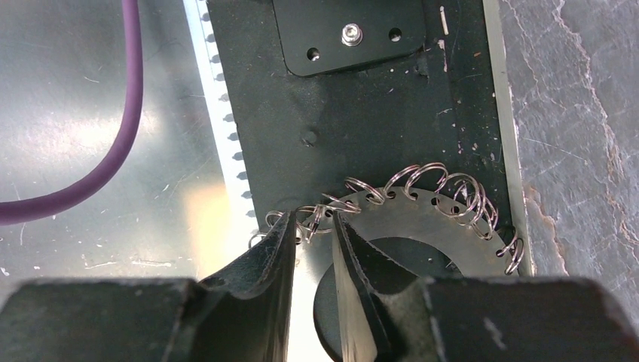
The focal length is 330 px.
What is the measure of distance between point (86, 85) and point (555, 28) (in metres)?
0.25

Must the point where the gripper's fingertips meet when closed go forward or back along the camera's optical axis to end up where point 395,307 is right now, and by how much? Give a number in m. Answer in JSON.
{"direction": "back", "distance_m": 0.108}

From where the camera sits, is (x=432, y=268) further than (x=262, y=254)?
Yes

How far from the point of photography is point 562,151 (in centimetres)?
16.2

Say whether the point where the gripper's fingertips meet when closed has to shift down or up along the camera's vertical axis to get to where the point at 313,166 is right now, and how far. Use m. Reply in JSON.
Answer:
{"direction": "up", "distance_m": 0.026}

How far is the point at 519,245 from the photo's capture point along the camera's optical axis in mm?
171

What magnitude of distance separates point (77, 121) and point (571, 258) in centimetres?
28.3

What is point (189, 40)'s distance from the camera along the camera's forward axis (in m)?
0.17

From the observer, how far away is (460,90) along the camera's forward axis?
0.539 feet

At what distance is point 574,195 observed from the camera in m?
0.16

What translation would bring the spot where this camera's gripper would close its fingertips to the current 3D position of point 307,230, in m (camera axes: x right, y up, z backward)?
(-0.003, -0.008, -0.024)

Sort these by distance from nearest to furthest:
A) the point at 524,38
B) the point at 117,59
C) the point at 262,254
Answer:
the point at 262,254 < the point at 524,38 < the point at 117,59

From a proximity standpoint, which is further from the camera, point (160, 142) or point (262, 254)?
point (160, 142)

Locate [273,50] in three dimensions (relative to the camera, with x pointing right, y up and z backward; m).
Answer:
(-0.023, 0.067, -0.165)

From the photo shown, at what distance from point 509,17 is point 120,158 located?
18.9cm

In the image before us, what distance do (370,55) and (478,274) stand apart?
128 millimetres

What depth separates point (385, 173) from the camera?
6.67 inches

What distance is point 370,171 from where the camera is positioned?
0.557 feet

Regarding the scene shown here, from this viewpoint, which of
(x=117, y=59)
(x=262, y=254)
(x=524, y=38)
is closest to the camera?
(x=262, y=254)

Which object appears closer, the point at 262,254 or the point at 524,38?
the point at 262,254

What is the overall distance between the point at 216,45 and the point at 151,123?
0.06 meters

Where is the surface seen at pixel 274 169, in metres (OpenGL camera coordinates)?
(-0.023, 0.007, -0.174)

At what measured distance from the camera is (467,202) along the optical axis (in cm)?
16.9

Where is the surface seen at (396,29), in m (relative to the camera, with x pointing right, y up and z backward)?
(0.038, 0.073, -0.155)

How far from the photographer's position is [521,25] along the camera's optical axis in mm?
156

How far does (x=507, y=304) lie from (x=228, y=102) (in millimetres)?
166

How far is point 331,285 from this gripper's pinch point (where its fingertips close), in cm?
5.1
